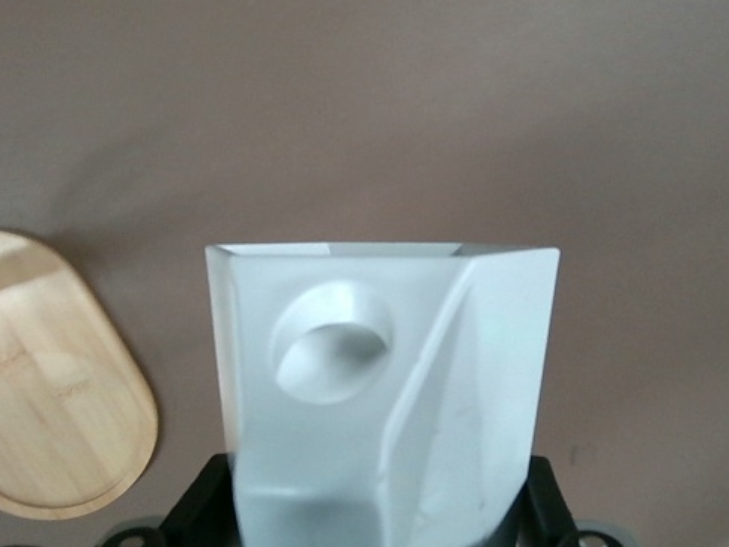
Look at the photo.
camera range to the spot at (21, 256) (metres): 0.416
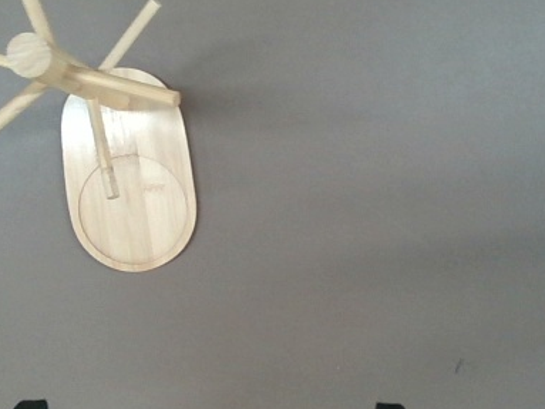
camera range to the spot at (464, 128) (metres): 0.634
